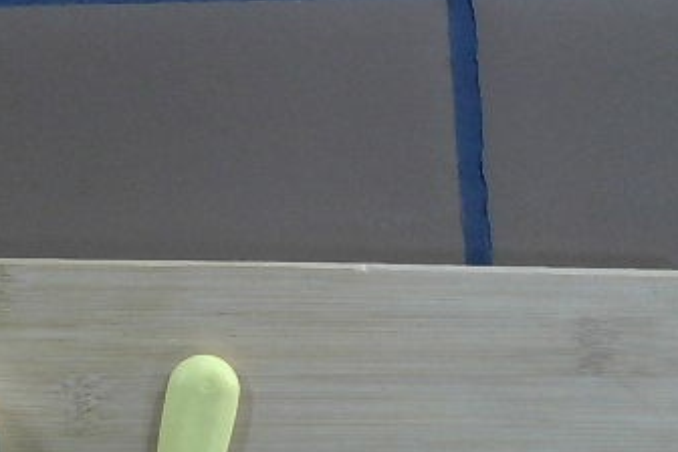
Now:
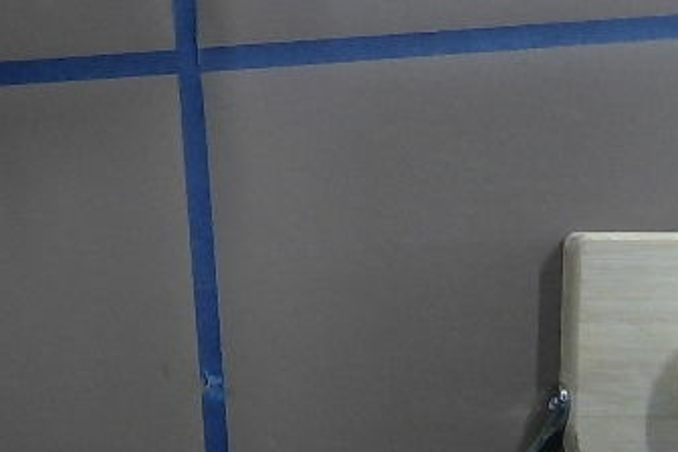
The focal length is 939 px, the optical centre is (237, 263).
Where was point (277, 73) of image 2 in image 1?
out of view
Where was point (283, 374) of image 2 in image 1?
out of view
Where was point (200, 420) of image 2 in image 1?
out of view
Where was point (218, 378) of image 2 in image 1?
out of view
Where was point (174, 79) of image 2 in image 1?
out of view
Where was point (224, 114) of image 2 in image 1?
out of view
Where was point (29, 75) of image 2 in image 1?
out of view
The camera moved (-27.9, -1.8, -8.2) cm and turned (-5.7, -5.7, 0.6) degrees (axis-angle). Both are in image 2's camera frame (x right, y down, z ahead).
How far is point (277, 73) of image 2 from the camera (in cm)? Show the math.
Match in image 1: out of view, so can't triangulate
Depth ≈ 38.9 cm
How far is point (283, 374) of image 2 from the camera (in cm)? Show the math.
Match in image 1: out of view, so can't triangulate
Depth ≈ 39.4 cm
